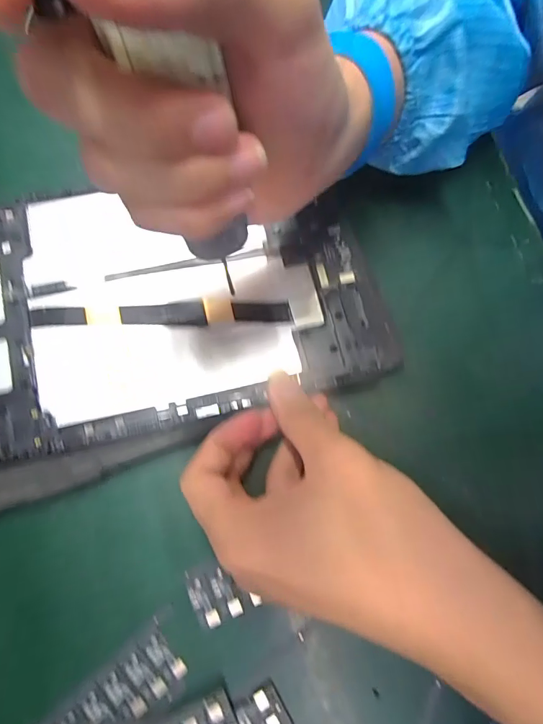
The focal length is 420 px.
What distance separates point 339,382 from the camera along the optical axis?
0.233 metres

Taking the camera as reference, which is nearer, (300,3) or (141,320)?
(300,3)

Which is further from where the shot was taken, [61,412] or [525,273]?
[525,273]

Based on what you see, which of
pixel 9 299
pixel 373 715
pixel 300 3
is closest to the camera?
pixel 300 3

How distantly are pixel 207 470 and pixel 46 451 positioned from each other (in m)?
0.088

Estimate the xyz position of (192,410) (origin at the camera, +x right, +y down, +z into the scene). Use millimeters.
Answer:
(-42, 27, 228)

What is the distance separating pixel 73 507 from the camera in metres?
0.229

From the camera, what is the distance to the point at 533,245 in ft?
0.901

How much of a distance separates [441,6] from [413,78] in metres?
0.028

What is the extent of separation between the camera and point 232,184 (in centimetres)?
13.7

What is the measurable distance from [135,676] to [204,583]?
5.3 centimetres

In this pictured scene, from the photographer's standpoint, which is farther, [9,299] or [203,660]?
[9,299]

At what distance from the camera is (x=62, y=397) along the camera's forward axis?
227 mm

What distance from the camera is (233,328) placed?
242 mm

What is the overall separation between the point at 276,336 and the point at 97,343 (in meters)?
0.100

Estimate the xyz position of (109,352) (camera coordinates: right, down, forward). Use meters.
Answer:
(-0.089, -0.005, 0.236)

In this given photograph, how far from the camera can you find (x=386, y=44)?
0.192 meters

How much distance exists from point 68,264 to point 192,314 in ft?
0.253

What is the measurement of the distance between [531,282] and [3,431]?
32.8 cm

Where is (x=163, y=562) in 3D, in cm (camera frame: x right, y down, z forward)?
(-5.7, 10.7, 21.9)

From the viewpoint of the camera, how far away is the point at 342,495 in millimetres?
166

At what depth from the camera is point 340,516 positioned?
0.534 feet

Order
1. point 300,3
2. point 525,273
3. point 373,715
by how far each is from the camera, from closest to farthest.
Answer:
point 300,3 → point 373,715 → point 525,273
